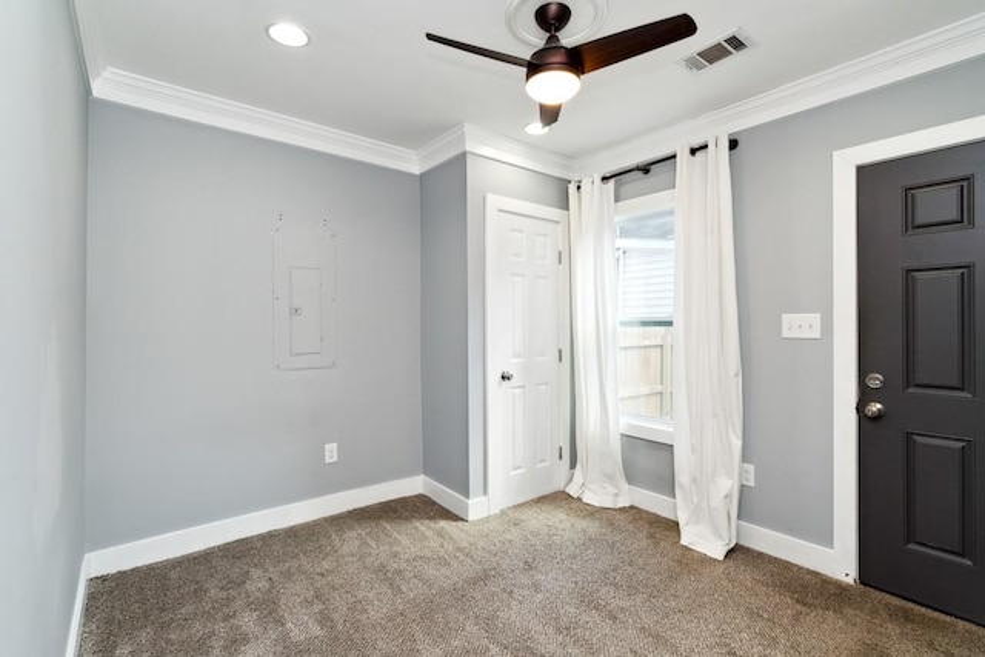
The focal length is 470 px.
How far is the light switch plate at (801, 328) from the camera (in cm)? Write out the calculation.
Edges: (781, 326), (821, 326)
Real size ≈ 21.2 cm
Size in the image = 821 − 781 = 40 px
Depth = focal length × real size / size in the image = 470 × 21.2 / 40 = 249.1 cm
